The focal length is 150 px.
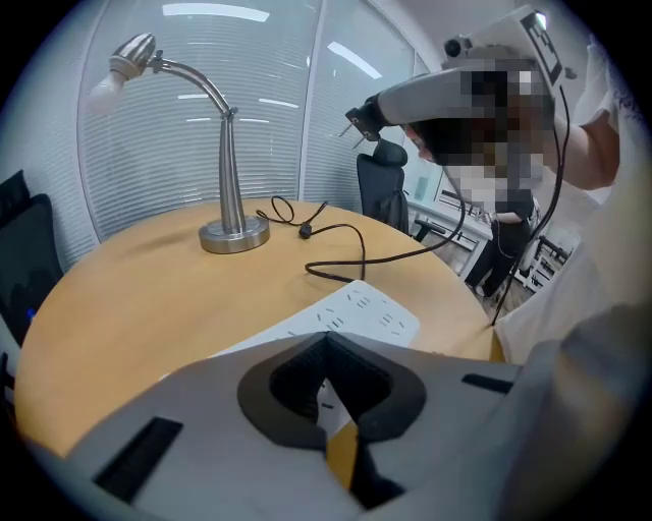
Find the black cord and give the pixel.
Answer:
(328,274)

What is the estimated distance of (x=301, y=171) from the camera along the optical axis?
79.2 cm

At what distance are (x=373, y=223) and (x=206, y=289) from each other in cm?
50.3

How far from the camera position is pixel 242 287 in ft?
0.620

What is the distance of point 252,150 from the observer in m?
0.595

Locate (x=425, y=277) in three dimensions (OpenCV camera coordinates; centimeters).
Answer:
(18.9, 3.6, 26.0)

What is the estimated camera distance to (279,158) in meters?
0.694

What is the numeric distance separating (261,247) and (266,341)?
0.209 metres

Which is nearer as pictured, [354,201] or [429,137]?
[429,137]

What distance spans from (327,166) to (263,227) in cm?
79.4

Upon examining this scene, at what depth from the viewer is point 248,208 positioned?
21.07 inches

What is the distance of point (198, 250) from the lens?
0.808 ft

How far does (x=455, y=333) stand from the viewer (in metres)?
0.154

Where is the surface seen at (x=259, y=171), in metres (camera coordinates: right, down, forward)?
(-0.328, -0.433, 0.670)

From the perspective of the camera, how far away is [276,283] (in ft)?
0.673

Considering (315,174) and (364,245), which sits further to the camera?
(315,174)

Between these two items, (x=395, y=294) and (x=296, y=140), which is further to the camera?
(x=296, y=140)

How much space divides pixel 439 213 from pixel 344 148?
2.848 ft
